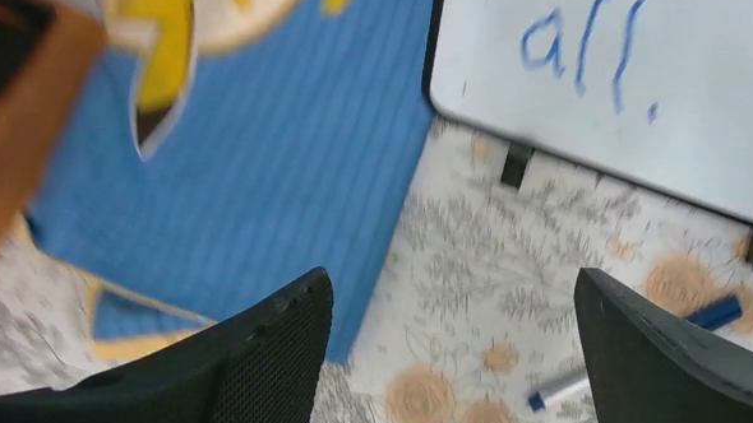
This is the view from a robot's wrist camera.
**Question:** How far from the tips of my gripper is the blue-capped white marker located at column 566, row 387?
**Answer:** It's 0.208 metres.

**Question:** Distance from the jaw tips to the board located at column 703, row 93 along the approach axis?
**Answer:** That'd be 0.145 metres.

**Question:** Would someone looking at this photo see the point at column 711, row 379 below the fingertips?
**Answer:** Yes.

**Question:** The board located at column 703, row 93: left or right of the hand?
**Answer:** Right!

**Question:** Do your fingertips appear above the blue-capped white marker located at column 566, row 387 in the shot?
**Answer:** Yes.

